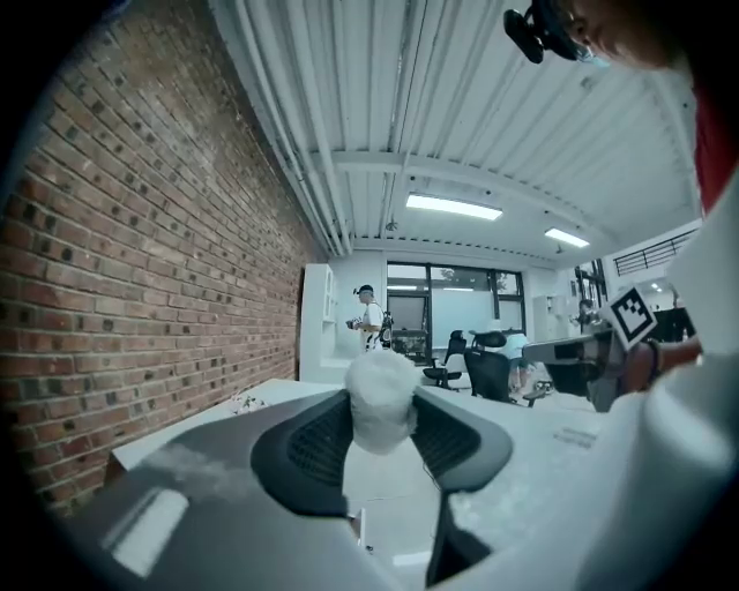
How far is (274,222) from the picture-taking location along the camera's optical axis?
49.81 inches

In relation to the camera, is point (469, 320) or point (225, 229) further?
point (469, 320)

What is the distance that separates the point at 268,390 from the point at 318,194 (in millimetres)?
1811

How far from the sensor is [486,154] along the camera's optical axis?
1277 millimetres

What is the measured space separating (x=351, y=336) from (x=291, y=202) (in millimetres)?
2258

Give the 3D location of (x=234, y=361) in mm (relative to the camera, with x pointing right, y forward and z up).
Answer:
(-848, 863, -376)

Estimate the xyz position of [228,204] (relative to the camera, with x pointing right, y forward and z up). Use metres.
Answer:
(-0.817, 0.731, 0.536)

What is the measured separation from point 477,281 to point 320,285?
134.37 inches

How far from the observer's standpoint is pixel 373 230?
3032 millimetres

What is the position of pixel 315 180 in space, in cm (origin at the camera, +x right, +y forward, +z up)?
(-54.8, 140.2, 112.7)

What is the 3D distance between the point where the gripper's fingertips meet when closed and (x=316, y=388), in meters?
1.288

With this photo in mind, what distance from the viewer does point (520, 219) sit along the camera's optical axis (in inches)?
84.59

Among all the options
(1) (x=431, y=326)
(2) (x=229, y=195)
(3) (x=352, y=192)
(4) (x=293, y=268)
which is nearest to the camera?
(2) (x=229, y=195)

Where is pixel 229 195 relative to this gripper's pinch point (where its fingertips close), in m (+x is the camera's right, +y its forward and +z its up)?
(-0.822, 0.612, 0.643)

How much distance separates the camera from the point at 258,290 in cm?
112.9

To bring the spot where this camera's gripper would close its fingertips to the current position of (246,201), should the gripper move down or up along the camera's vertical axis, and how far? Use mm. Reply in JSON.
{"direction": "up", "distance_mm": 690}

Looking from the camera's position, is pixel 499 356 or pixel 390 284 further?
pixel 390 284

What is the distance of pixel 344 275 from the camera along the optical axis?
10.577 ft

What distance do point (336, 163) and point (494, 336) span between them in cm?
203.6

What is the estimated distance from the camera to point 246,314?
999 mm

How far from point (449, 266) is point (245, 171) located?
12.326 feet

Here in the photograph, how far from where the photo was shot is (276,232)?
132.2cm

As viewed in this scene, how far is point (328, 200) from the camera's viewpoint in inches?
76.50

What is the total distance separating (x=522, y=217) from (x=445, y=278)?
189.0 centimetres

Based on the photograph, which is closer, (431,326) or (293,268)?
(293,268)

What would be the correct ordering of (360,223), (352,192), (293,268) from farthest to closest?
(360,223), (352,192), (293,268)

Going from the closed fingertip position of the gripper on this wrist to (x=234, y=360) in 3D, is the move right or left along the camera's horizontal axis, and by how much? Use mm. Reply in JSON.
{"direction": "left", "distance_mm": 854}
